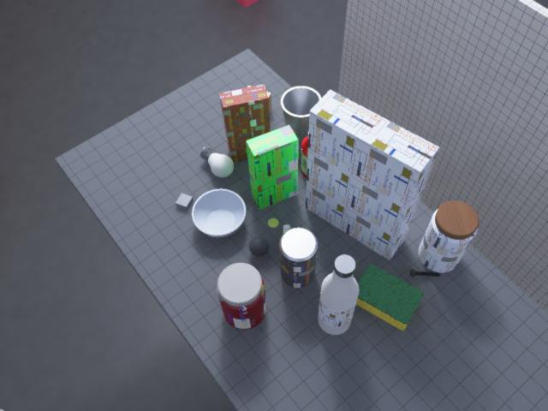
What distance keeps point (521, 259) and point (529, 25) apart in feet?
2.31

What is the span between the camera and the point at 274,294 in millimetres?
1005

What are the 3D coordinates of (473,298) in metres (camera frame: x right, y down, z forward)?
(0.368, 0.171, 0.991)

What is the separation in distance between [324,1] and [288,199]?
2005mm

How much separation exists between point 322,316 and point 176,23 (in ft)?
7.28

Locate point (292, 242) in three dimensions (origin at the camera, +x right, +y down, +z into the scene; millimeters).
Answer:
(32, 64, 924)

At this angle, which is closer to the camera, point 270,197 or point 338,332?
point 338,332

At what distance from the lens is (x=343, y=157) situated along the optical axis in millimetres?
882

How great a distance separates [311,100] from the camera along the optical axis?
1152 mm

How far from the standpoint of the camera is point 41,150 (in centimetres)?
234.2

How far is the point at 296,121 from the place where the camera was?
1.11 m

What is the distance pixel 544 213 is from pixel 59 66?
2.24m

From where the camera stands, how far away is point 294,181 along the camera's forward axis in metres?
1.07

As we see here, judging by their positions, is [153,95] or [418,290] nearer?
[418,290]

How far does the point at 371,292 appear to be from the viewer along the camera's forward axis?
963 millimetres

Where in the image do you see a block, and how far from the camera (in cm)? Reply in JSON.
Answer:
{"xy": [184, 201], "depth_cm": 110.2}

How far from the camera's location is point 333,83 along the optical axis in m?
2.50

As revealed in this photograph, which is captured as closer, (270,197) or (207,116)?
(270,197)
